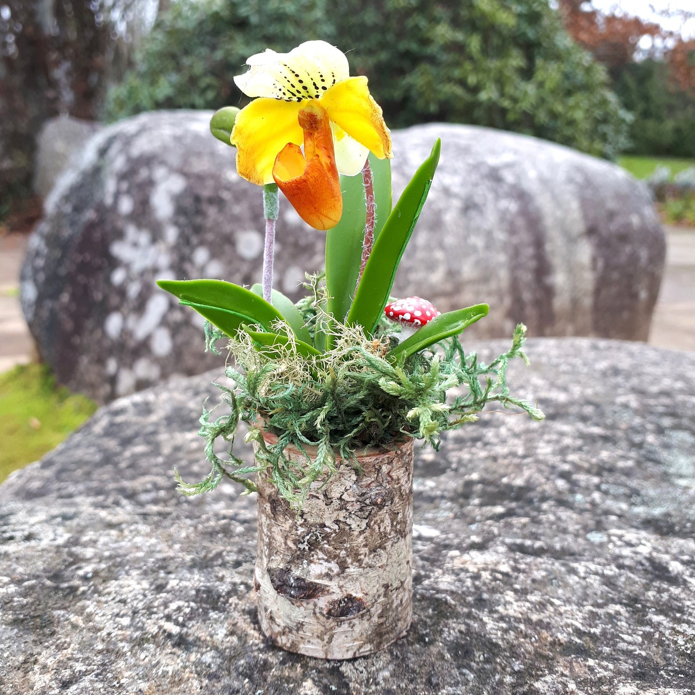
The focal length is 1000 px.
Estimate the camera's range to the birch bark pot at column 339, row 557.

around 0.39 m

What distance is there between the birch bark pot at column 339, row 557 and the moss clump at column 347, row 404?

around 0.06 m

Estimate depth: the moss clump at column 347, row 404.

around 0.37 m

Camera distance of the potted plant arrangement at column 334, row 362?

around 0.37 m

